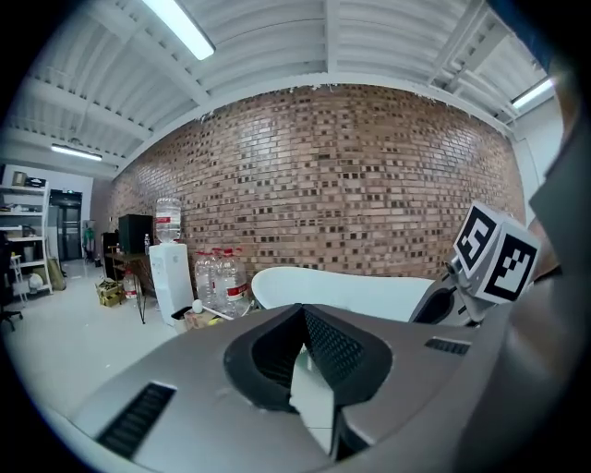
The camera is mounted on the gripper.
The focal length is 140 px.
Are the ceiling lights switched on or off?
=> Switched on
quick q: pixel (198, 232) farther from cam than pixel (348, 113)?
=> yes
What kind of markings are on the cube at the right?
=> The cube has black-and-white square marker patterns on its faces.
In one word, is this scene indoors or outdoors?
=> Indoors
